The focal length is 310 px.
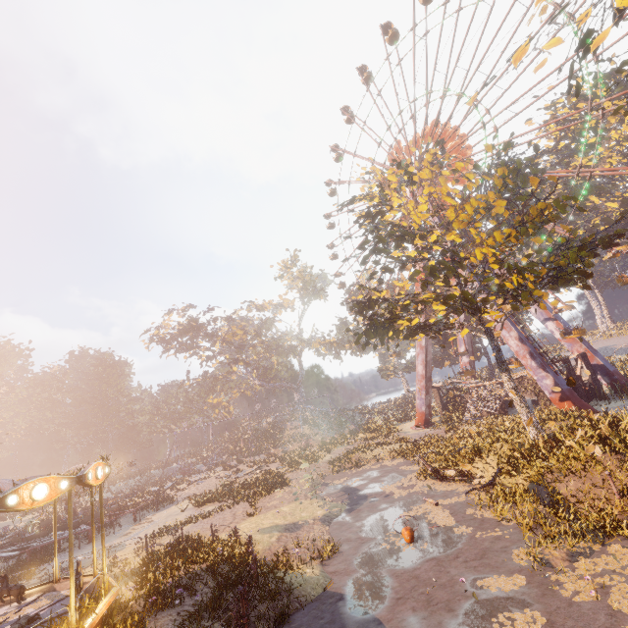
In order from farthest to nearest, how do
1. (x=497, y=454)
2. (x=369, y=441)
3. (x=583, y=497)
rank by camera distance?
1. (x=369, y=441)
2. (x=497, y=454)
3. (x=583, y=497)

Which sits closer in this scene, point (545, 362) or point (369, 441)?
point (545, 362)

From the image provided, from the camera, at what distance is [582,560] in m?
8.30

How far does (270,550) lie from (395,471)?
11298 millimetres

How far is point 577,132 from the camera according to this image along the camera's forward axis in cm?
4666

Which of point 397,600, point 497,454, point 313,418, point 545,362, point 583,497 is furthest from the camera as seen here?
point 313,418

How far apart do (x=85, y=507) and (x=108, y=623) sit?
31.5m

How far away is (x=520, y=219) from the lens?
15.0 meters

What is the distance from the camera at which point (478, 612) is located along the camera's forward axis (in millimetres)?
7781

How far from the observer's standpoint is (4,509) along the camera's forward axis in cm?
712

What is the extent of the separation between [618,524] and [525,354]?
16.9 meters

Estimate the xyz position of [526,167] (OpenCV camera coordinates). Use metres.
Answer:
(11.35, -7.84, 16.78)

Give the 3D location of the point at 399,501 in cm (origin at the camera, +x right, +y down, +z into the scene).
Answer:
(442, 967, 1616)

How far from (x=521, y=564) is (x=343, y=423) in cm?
4171

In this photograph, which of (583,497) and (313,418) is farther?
(313,418)

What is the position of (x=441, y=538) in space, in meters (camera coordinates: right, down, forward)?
(4.73, 8.34, 11.68)

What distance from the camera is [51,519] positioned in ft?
88.6

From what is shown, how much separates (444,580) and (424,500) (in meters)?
6.57

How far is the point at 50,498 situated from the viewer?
26.2ft

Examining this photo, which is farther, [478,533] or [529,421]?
[478,533]

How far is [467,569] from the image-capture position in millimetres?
9516

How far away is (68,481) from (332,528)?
11.4 m

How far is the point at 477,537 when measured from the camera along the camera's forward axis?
36.4 feet
